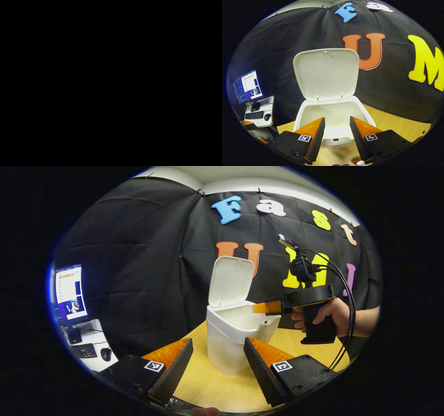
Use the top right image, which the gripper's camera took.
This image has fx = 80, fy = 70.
Estimate the real-world distance between the upright lid seen at x=325, y=73 and the open bin seen at x=337, y=120.
(A) 17 cm
(B) 26 cm
Answer: B
Looking at this photo, what's the depth of the upright lid seen at x=325, y=73?
(A) 22 cm
(B) 12 cm
Answer: A
Which is at less depth: the spot at pixel x=366, y=68 or the open bin seen at x=337, y=120?
(A) the spot at pixel x=366, y=68
(B) the open bin seen at x=337, y=120
Answer: B
Report the depth value at the spot at pixel x=279, y=72.
(A) 34 cm
(B) 63 cm
Answer: B
